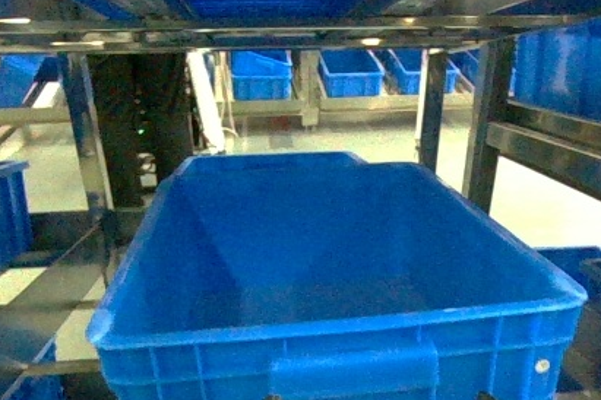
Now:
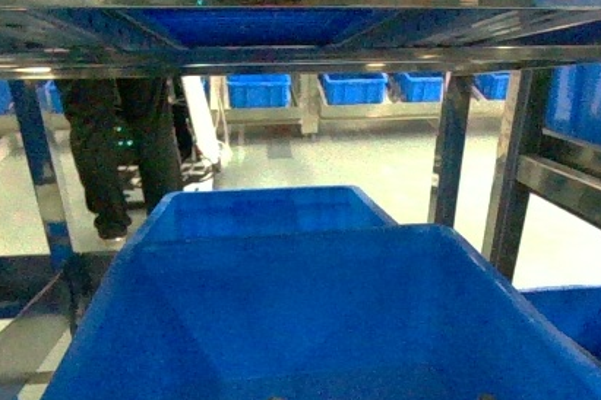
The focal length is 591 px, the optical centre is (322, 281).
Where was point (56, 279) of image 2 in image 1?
[94, 229]
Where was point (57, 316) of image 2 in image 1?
[93, 263]
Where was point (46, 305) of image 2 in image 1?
[84, 252]
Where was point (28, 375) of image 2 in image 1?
[75, 303]
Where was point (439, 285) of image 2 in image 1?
[411, 209]
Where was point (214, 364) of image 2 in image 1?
[234, 274]
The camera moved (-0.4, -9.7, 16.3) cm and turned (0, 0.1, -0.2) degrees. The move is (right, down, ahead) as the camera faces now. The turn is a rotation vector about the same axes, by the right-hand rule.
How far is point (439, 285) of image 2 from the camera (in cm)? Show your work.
Match in image 1: (411, 209)
Lens distortion: small
Without the rotation = (411, 209) rotated by (0, -0.1, 0.2) degrees = (410, 209)
Parallax in y = 209 - 285 = -76 px
Pixels from centre = 209 - 281 = -72 px
Depth = (focal length × move down - pixels from centre × move ahead) / parallax = (591 × (-9.7) - (-72) × 16.3) / (-76) = (-5732.7 - (-1173.6)) / (-76) = -4559.1 / (-76) = 60.0 cm
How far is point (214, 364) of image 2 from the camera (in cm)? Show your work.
Match in image 1: (234, 274)
Lens distortion: small
Without the rotation = (234, 274) rotated by (0, -0.1, 0.2) degrees = (233, 274)
Parallax in y = 274 - 364 = -90 px
Pixels from centre = 274 - 281 = -7 px
Depth = (focal length × move down - pixels from centre × move ahead) / parallax = (591 × (-9.7) - (-7) × 16.3) / (-90) = (-5732.7 - (-114.1)) / (-90) = -5618.6 / (-90) = 62.4 cm
